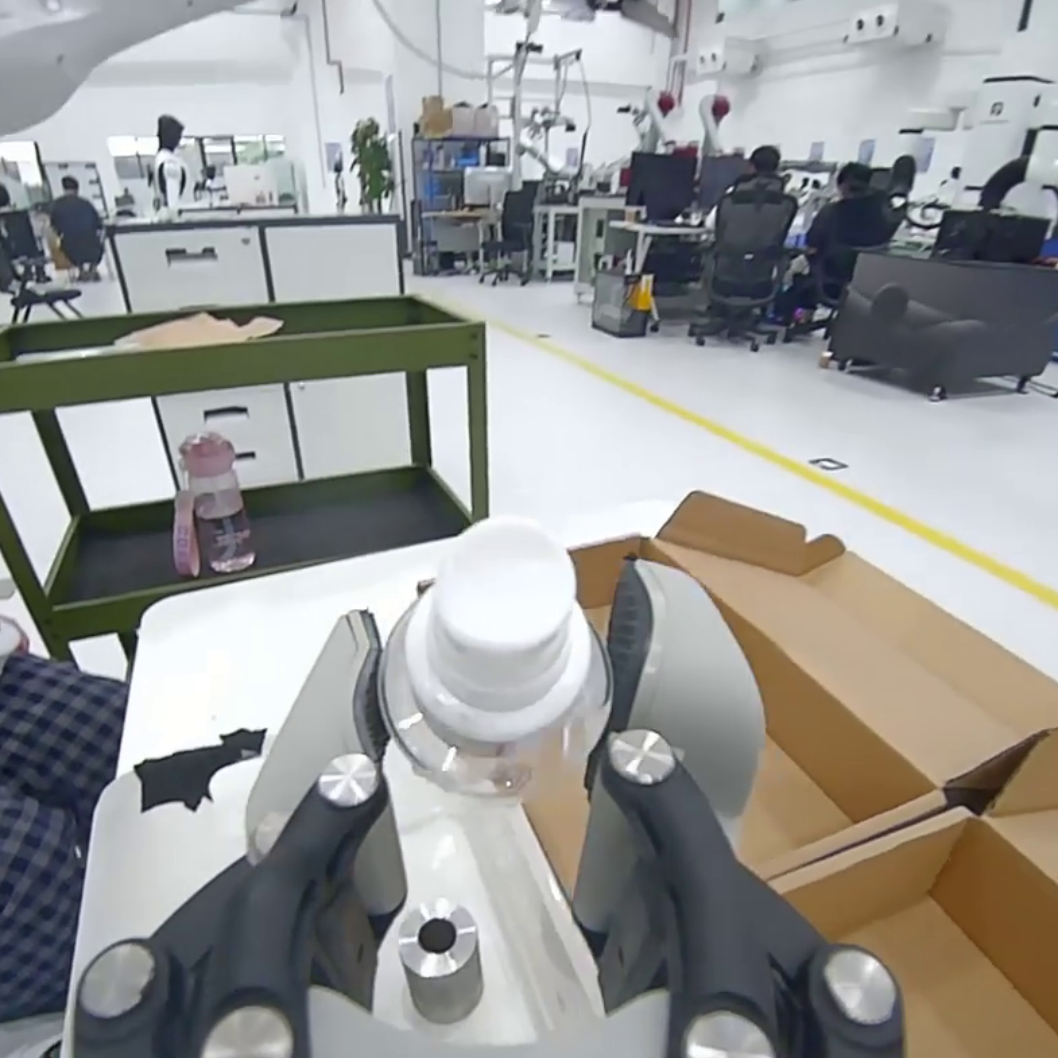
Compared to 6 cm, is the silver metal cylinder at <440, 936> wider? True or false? false
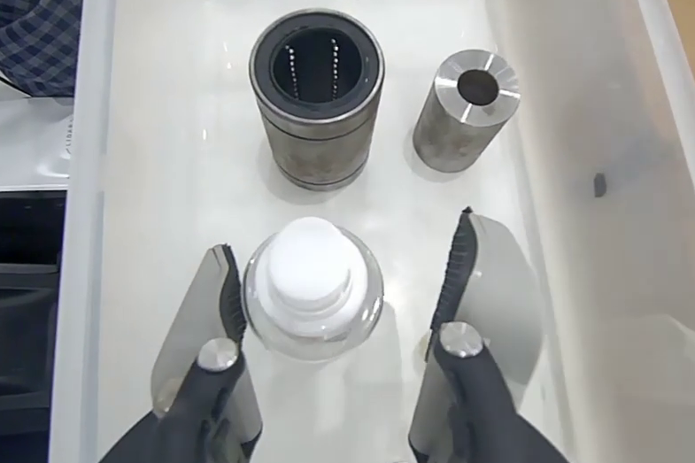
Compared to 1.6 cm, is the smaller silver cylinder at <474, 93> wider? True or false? true
